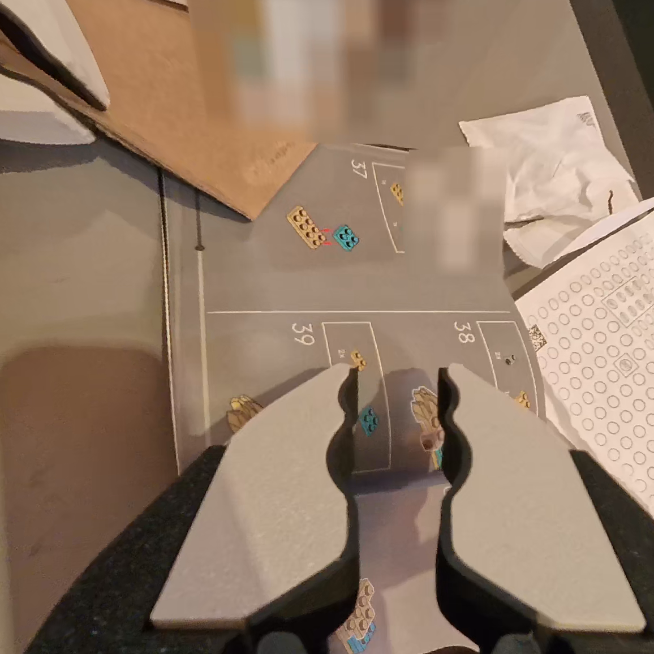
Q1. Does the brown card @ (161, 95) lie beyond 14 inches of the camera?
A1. No.

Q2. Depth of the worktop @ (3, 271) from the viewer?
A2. 6.7 inches.

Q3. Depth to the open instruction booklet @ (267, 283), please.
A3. 6.8 inches.

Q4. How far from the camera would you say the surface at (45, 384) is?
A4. 6.3 inches.

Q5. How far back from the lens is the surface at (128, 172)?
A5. 7.7 inches.

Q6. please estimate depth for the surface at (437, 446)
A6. 5.8 inches.

